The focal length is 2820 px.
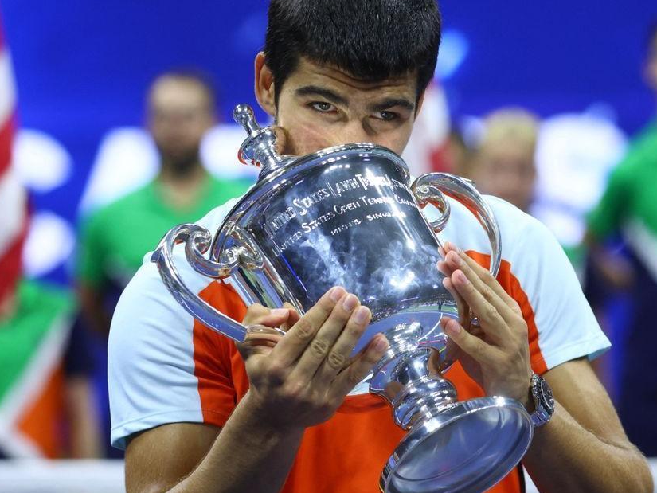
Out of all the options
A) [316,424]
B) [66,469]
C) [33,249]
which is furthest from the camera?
[33,249]

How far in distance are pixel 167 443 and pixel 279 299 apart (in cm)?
55

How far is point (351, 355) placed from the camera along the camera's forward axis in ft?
10.9

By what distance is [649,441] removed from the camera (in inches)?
400

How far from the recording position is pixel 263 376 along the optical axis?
3362mm

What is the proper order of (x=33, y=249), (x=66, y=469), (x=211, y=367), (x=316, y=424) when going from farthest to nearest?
(x=33, y=249) > (x=66, y=469) > (x=211, y=367) > (x=316, y=424)

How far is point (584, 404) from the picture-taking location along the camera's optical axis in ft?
13.4

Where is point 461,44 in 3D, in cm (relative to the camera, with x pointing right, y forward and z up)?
(61, 1298, 93)

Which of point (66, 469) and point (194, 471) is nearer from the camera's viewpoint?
point (194, 471)

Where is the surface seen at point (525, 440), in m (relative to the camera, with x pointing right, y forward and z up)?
(0.24, 3.44, -0.24)

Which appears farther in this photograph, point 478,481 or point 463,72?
point 463,72

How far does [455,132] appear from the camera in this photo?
1257cm

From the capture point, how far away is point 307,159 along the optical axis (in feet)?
11.4

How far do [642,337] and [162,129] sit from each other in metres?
2.03

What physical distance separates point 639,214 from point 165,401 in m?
6.91

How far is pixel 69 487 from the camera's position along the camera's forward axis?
6702 millimetres

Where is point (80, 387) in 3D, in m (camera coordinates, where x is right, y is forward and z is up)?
(-0.97, 11.03, -0.55)

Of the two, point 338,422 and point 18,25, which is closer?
point 338,422

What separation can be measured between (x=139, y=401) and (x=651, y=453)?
6300 mm

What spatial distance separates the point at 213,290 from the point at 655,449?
6163mm

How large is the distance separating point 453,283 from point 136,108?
380 inches

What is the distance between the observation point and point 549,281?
421cm

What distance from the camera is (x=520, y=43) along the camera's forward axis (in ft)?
42.7
